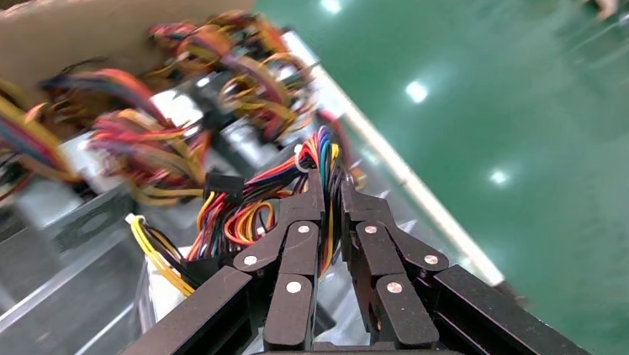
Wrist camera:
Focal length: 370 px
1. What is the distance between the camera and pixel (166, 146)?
It's roughly 334 millimeters from the lens.
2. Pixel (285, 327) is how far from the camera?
Around 77 millimeters.
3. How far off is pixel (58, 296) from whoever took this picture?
Maybe 394 millimeters.
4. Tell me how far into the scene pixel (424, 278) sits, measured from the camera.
Roughly 98 millimeters.
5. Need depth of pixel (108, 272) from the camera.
It's about 420 millimeters away.
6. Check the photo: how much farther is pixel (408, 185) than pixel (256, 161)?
Approximately 224 millimeters.
